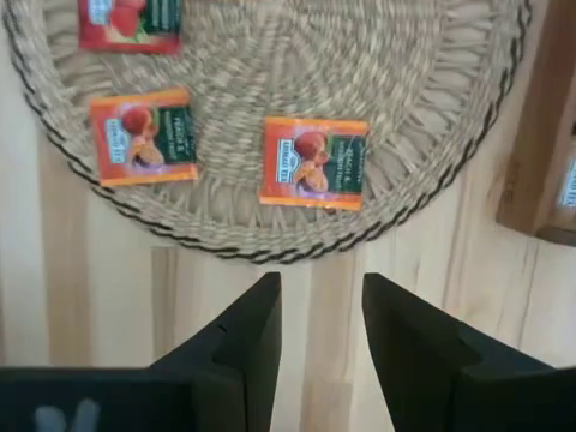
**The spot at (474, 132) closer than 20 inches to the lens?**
Yes

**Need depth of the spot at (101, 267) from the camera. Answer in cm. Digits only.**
31.5

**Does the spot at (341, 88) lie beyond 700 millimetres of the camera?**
No

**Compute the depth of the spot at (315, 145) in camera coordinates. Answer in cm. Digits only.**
29.0

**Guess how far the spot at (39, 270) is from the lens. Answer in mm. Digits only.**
314

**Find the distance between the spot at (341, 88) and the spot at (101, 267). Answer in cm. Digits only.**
23.5

